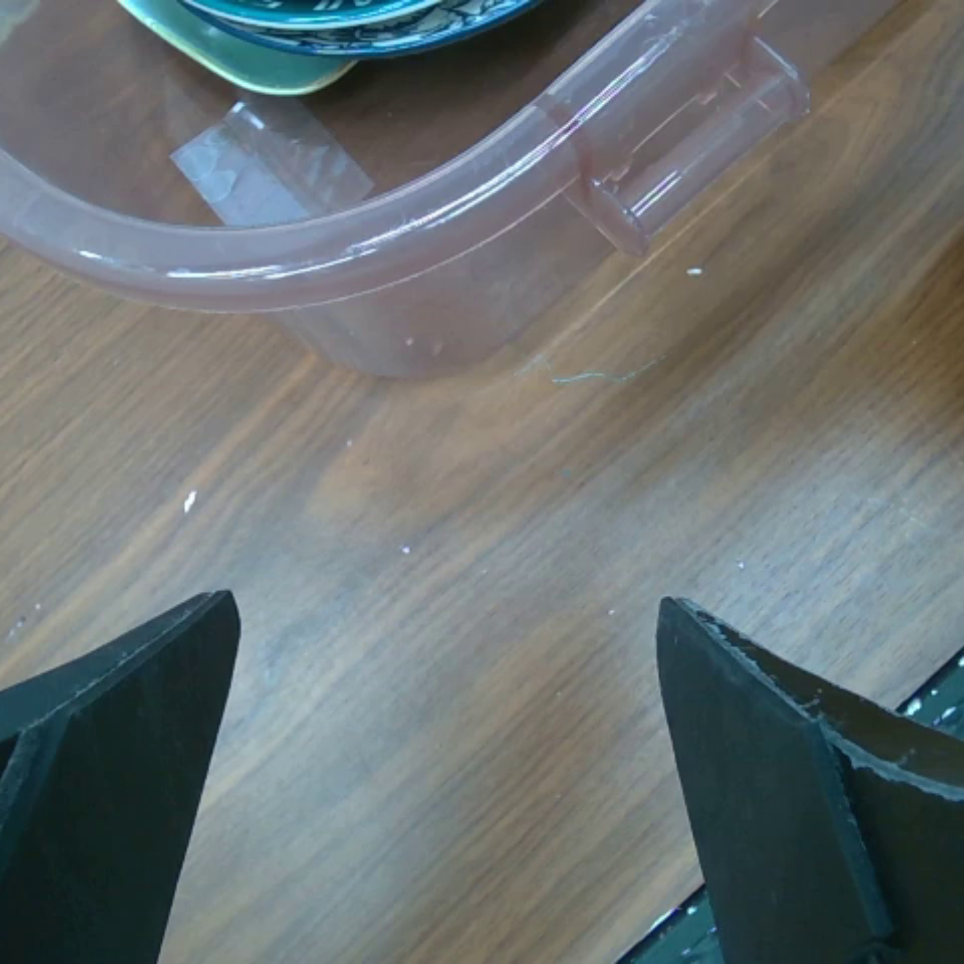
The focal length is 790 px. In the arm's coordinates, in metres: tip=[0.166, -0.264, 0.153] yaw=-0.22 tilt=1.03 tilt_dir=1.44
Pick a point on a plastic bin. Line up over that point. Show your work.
Plastic bin: at (404, 211)
Going straight down, the gripper lands at: (511, 625)
Offset right in the image ≈ -0.005 m
Offset up in the image ≈ 0.072 m
Image right, in the arm's axes = (cos(yaw), sin(yaw)) = (cos(-0.22), sin(-0.22)) = (0.976, -0.218)
Image up, in the arm's axes = (-sin(yaw), cos(yaw)) = (0.218, 0.976)
Move = offset right · image right + offset up · image up = -0.005 · (0.976, -0.218) + 0.072 · (0.218, 0.976) = (0.011, 0.071) m
Target = tip + move = (0.166, -0.264) + (0.011, 0.071) = (0.177, -0.193) m
Length of the move = √(0.011² + 0.071²) = 0.072 m
Lined up before moving (within 0.02 m)? 0.072 ≥ 0.02, so no
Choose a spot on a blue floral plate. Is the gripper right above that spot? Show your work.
Blue floral plate: at (334, 45)
Going straight down, the gripper lands at: (511, 625)
Offset right in the image ≈ -0.056 m
Offset up in the image ≈ 0.195 m
Image right, in the arm's axes = (cos(yaw), sin(yaw)) = (cos(-0.22), sin(-0.22)) = (0.976, -0.218)
Image up, in the arm's axes = (-sin(yaw), cos(yaw)) = (0.218, 0.976)
Move = offset right · image right + offset up · image up = -0.056 · (0.976, -0.218) + 0.195 · (0.218, 0.976) = (-0.012, 0.203) m
Target = tip + move = (0.166, -0.264) + (-0.012, 0.203) = (0.154, -0.061) m
Length of the move = √((-0.012)² + 0.203²) = 0.203 m
Lined up (within 0.02 m)? 0.203 ≥ 0.02, so no
